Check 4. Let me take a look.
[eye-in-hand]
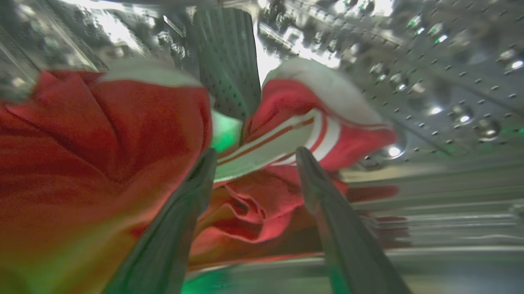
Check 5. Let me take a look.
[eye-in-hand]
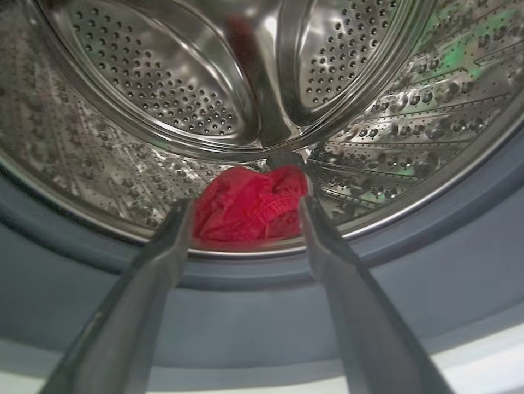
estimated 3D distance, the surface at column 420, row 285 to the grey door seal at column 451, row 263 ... 2 centimetres
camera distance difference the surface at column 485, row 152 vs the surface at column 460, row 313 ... 3 centimetres
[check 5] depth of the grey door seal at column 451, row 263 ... 17 centimetres
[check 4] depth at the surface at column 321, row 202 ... 7 centimetres
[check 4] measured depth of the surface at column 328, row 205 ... 7 centimetres
